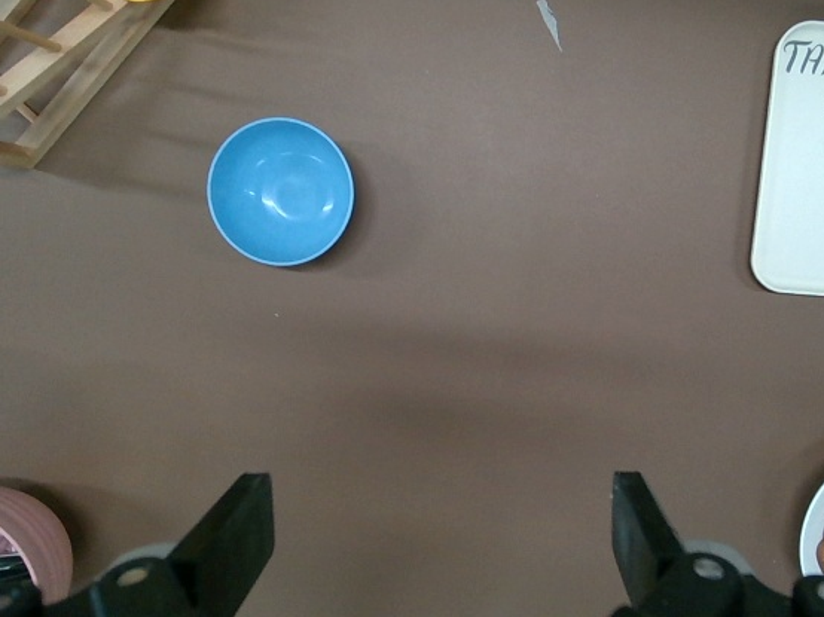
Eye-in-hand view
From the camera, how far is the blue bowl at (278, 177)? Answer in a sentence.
Seen from the camera, the blue bowl at (278, 177) lies at a depth of 55.5 cm.
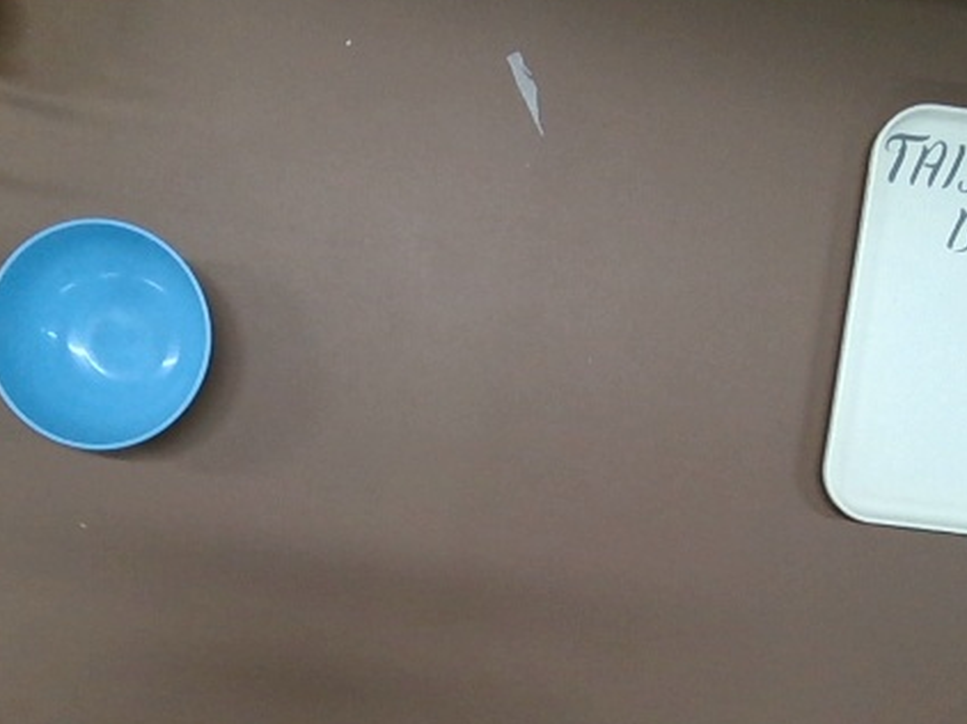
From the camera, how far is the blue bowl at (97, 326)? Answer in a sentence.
Seen from the camera, the blue bowl at (97, 326) lies at a depth of 55.1 cm.
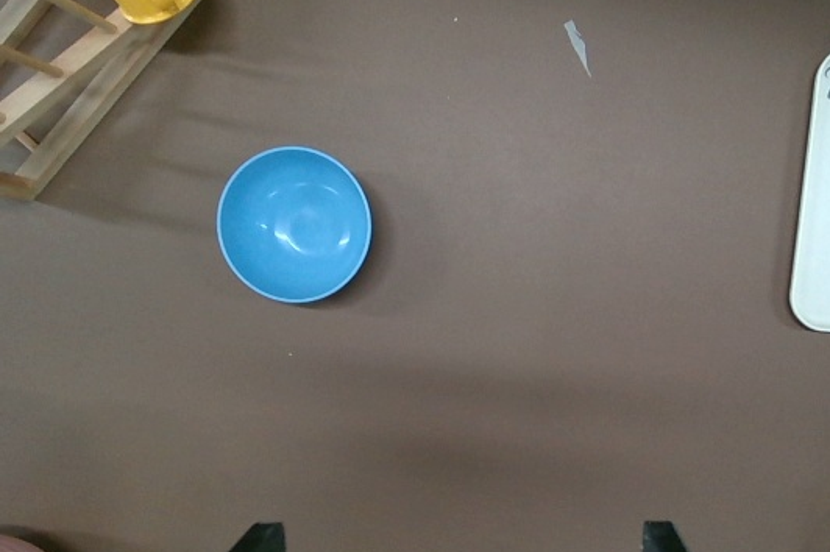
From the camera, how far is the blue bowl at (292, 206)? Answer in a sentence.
Seen from the camera, the blue bowl at (292, 206) lies at a depth of 55.1 cm.
